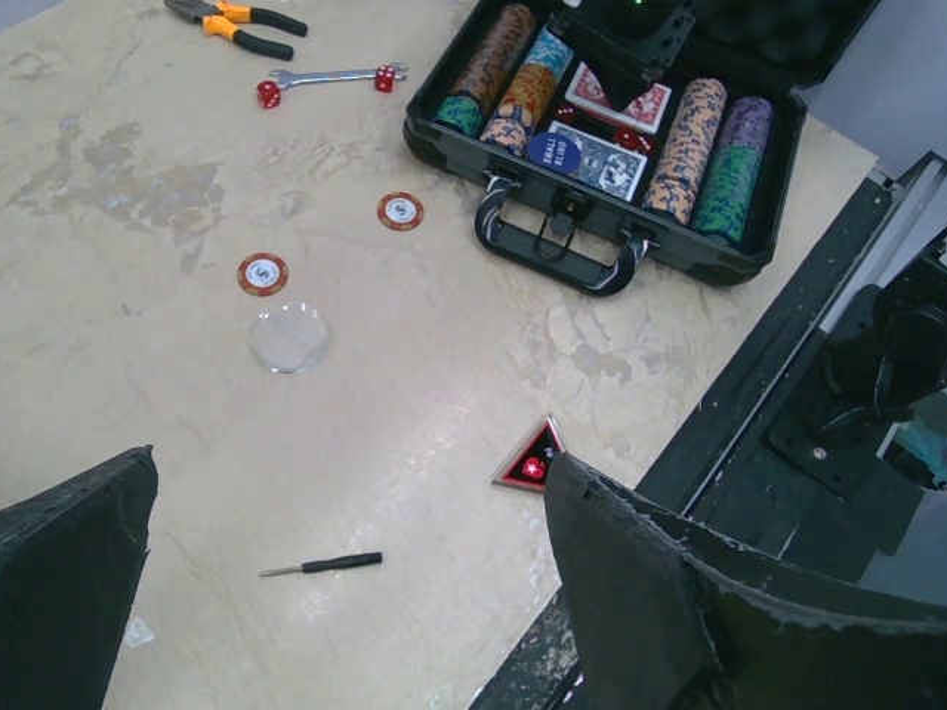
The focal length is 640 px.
Question: Distance, please: fingertips to the red-and-gold poker chip at (264, 269).
Answer: The distance separating the red-and-gold poker chip at (264, 269) from the fingertips is 387 mm.

Question: Compute the depth of the small screwdriver at (373, 558) in camera coordinates.
Answer: The scene depth at the small screwdriver at (373, 558) is 419 mm.

